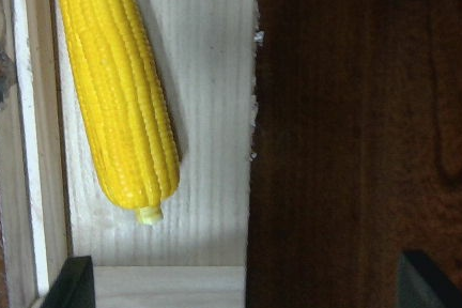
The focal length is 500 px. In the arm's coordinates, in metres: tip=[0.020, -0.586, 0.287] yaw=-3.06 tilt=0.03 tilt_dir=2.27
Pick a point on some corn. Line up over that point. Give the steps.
Corn: at (120, 94)
Where the gripper would land: (219, 143)
Error right in the picture ≈ -0.056 m
Error up in the picture ≈ 0.037 m
Picture right, in the arm's axes = (cos(yaw), sin(yaw)) = (cos(-3.06), sin(-3.06)) = (-0.997, -0.082)
Picture up, in the arm's axes = (-sin(yaw), cos(yaw)) = (0.082, -0.997)
Move = error right × picture right + error up × picture up = -0.056 × (-0.997, -0.082) + 0.037 × (0.082, -0.997) = (0.059, -0.032) m
Target = tip + move = (0.020, -0.586) + (0.059, -0.032) = (0.079, -0.618) m
Length of the move = √(0.059² + (-0.032)²) = 0.067 m
Lined up before the move (within 0.02 m)? 0.067 ≥ 0.02, so no
